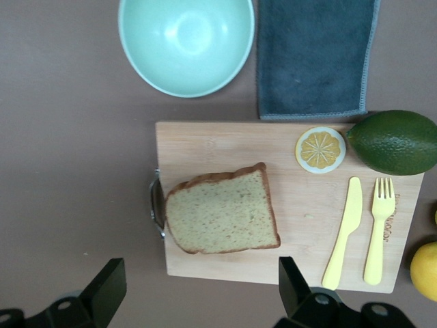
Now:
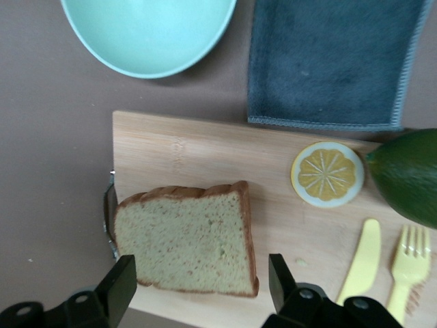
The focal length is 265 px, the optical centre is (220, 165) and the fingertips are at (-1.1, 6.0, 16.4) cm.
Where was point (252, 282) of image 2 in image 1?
[276, 236]
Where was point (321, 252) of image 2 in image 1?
[322, 206]
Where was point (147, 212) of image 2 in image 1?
[192, 195]
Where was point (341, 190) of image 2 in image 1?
[331, 159]
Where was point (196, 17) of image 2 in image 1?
[218, 49]
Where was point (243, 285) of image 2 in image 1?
[269, 239]
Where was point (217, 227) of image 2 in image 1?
[247, 198]
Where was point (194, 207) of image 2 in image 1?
[228, 186]
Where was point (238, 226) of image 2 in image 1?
[262, 195]
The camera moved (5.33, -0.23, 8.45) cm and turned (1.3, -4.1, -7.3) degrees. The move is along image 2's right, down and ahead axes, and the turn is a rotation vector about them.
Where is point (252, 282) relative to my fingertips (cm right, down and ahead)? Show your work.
Match in image 1: (276, 236)
Lens distortion: small
Corrected for the turn = (276, 236) rotated by (-1.3, 4.1, 7.3) degrees = (286, 252)
Parallax in x = 286 - 252 = 34 px
Pixels from centre = 286 - 220 = 66 px
Depth = (focal length × move right - pixels from centre × move ahead) / parallax = (265 × 5.33 - 66 × 8.45) / 34 = (1412.45 - 557.7) / 34 = 854.75 / 34 = 25.1 cm
Right of the camera = (x - centre x) × depth / focal length = (252 - 220) × 25.1 / 265 = 3.0 cm
Down from the camera = (y - centre y) × depth / focal length = (282 - 165) × 25.1 / 265 = 11.1 cm
From the fingertips = (right, down, depth) - fingertips = (3.0, 11.1, 25.1) - (-1.1, 6.0, 16.4) = (4.1, 5.1, 8.7) cm
Between the fingers? no
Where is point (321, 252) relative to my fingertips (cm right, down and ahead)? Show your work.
Match in image 1: (322, 206)
Lens distortion: small
Corrected for the turn = (322, 206) rotated by (-1.3, 4.1, 7.3) degrees = (338, 228)
Parallax in y = 228 - 252 = -24 px
Pixels from centre = 228 - 165 = 63 px
Depth = (focal length × move down - pixels from centre × move ahead) / parallax = (265 × (-0.23) - 63 × 8.45) / (-24) = (-60.95 - 532.35) / (-24) = -593.3 / (-24) = 24.7 cm
Right of the camera = (x - centre x) × depth / focal length = (321 - 220) × 24.7 / 265 = 9.4 cm
Down from the camera = (y - centre y) × depth / focal length = (252 - 165) × 24.7 / 265 = 8.1 cm
From the fingertips = (right, down, depth) - fingertips = (9.4, 8.1, 24.7) - (-1.1, 6.0, 16.4) = (10.5, 2.1, 8.3) cm
Between the fingers? no
